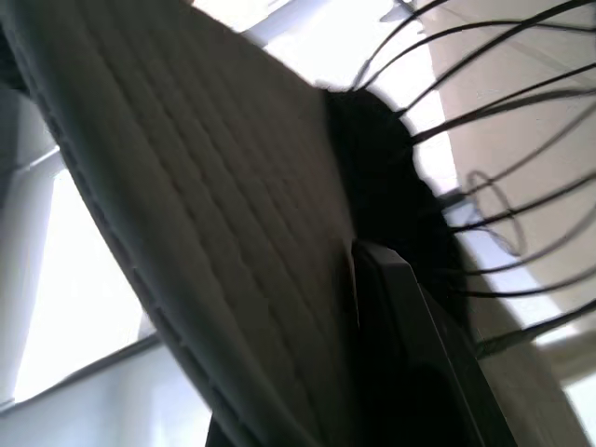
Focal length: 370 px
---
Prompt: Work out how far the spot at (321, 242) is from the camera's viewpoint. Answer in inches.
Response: 3.3

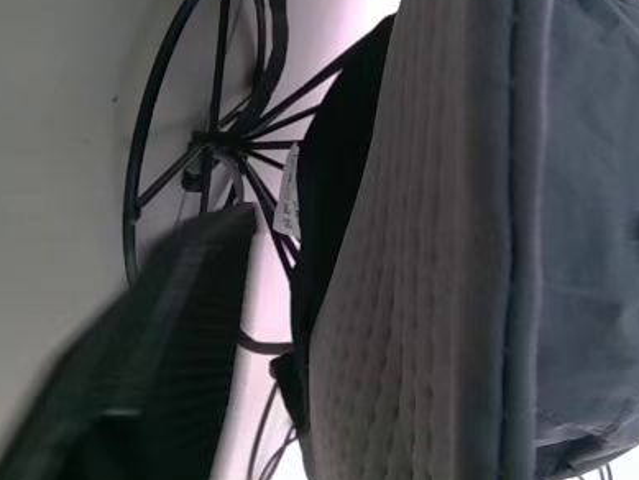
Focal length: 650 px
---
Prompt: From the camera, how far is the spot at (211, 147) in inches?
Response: 12.5

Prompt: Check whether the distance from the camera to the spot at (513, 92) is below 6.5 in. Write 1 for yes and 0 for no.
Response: 1

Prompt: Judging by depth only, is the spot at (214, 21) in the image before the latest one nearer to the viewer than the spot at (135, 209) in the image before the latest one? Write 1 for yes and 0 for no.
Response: 0

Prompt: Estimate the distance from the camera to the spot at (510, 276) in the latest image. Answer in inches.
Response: 2.7

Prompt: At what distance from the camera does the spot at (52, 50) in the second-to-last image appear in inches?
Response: 2.2

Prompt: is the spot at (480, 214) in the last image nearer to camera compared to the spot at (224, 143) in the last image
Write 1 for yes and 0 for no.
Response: 1

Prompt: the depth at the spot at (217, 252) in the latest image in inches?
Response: 3.3

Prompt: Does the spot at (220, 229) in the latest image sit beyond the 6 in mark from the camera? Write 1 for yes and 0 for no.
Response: 0

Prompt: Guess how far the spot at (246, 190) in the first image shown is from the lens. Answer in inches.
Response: 2.7

